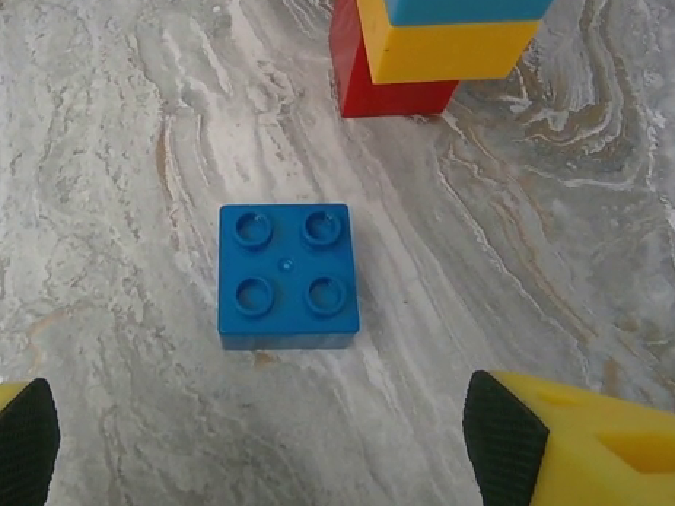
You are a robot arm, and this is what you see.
To get my fingers lined up with the blue brick seen at (x=287, y=293), which way and how far do I move sideways?
0.007 m right.
